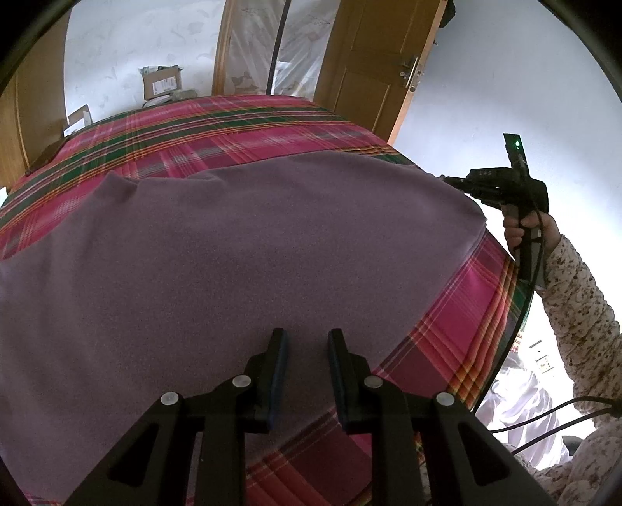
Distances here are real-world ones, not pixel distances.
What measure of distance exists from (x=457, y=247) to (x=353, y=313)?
15.7 cm

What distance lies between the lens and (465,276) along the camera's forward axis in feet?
0.667

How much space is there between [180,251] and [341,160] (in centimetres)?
17.7

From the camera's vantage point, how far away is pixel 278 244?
0.512 feet

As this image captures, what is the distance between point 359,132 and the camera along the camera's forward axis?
0.406 metres

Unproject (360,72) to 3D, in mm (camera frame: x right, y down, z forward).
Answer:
(302, -1154, 988)

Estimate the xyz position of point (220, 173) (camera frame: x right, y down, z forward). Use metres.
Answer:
(-0.077, -0.088, 0.187)

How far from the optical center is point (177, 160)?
0.228 metres

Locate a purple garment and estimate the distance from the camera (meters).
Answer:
[233,253], 0.144 meters

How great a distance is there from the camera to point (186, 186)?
166mm

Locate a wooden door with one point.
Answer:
[369, 65]

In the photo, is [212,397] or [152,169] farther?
[152,169]

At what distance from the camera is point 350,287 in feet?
0.493

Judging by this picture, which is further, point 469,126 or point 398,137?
point 398,137

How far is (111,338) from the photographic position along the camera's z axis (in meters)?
0.096

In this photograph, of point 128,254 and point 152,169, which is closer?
point 128,254

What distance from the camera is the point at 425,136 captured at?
1.067m

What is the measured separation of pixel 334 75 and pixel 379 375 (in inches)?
71.36

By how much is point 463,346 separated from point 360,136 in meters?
0.393
